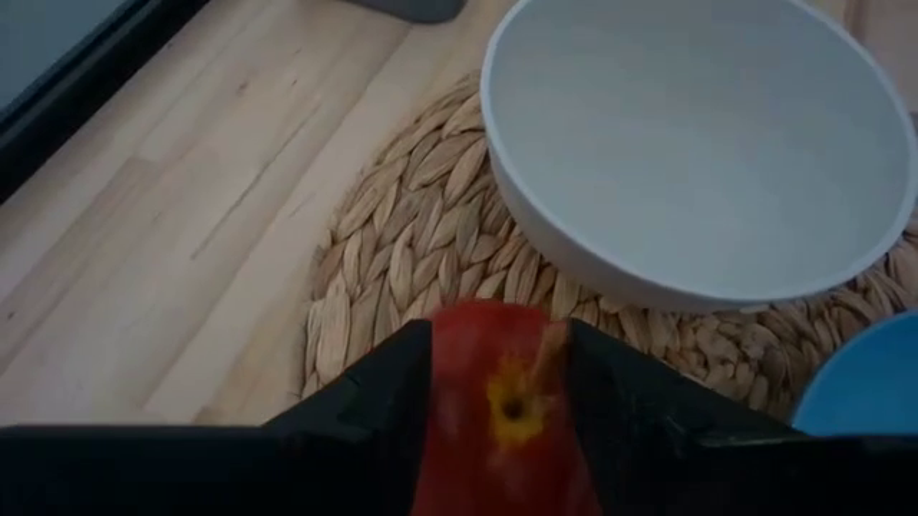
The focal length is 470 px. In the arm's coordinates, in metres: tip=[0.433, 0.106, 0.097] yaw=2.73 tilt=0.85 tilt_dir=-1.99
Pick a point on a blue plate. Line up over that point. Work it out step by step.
Blue plate: pixel (858, 402)
Going straight down, the gripper lands at: (504, 343)
Error right in the picture ≈ 0.145 m
Error up in the picture ≈ 0.003 m
Picture right, in the arm's axes = (cos(yaw), sin(yaw)) = (cos(2.73), sin(2.73)) = (-0.916, 0.400)
Picture up, in the arm's axes = (-sin(yaw), cos(yaw)) = (-0.400, -0.916)
Move = error right * picture right + error up * picture up = 0.145 * (-0.916, 0.400) + 0.003 * (-0.400, -0.916) = (-0.134, 0.055) m
Goal = tip + move = (0.433, 0.106) + (-0.134, 0.055) = (0.299, 0.161) m
Length of the move = sqrt((-0.134)^2 + 0.055^2) = 0.145 m
Lined up to begin with (within 0.02 m)? 0.145 >= 0.02, so no
